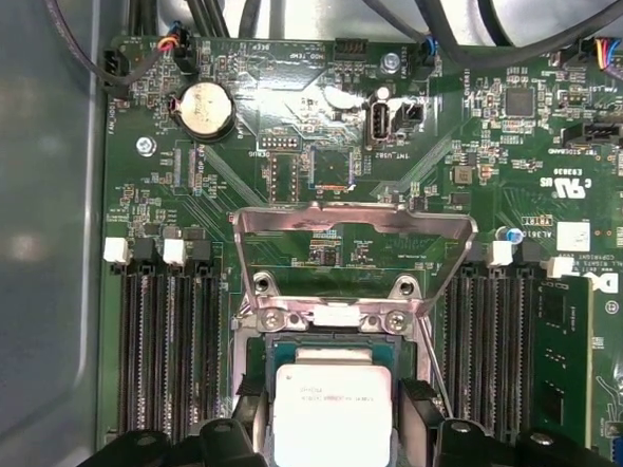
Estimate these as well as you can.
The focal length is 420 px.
What's the range from the camera to the cpu near (332, 412), in centimetres? Round it. Digits only.
15

How far away does the surface at (117, 152) sit from the point where this was shot, in centimetres? Round it. Digits only.
16

What's the camera depth reading for the surface at (487, 244), in centimetres? Round it. Digits only.
15

Can you tell how far the surface at (73, 25) is from the camera, in centimetres? Round it. Digits only.
14

Is the surface at (433, 137) in excess of 30 cm from the lens?
No.

How far away does the surface at (315, 152) sit from the point where this was shot, in centimetres? Round it. Digits only.
17

